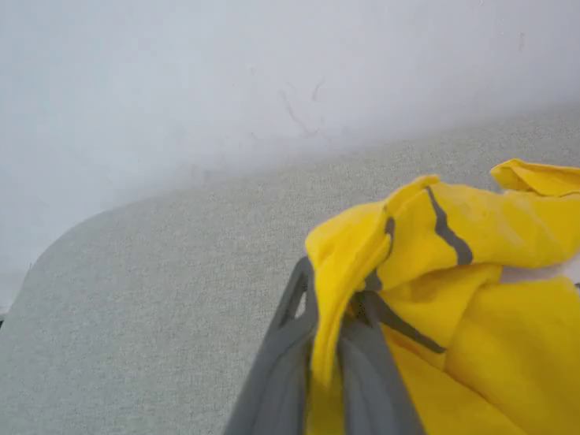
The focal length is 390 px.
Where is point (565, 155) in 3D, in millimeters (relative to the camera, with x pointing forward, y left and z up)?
(270, -208, 47)

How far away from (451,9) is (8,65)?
46.7 centimetres

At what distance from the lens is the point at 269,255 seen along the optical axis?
0.31 meters

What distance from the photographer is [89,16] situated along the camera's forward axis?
1.295ft

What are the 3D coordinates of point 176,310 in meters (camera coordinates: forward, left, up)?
(0.305, 0.084, -0.070)

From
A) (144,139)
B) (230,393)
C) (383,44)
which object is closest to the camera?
(230,393)

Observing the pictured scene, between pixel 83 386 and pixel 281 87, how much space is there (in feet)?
1.08

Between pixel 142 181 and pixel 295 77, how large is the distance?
0.914 ft

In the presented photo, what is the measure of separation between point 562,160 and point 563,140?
0.02 m

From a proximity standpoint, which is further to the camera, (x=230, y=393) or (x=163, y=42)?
(x=163, y=42)

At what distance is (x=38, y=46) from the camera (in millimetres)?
426

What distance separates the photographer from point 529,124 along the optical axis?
302mm

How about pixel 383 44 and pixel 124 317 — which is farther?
pixel 383 44

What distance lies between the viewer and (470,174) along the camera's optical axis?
0.29m

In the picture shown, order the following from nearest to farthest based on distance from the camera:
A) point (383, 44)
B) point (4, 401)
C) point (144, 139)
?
point (4, 401), point (383, 44), point (144, 139)

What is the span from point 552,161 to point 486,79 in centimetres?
16.6

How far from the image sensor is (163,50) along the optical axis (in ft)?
1.36

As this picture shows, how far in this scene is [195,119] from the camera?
481 mm

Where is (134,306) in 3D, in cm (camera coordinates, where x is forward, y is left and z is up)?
(32.5, 12.2, -7.1)

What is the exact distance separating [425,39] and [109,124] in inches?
15.01

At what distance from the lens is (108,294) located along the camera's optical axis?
1.136 feet

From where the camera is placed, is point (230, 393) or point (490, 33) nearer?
point (230, 393)

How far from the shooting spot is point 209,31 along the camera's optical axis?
394 mm
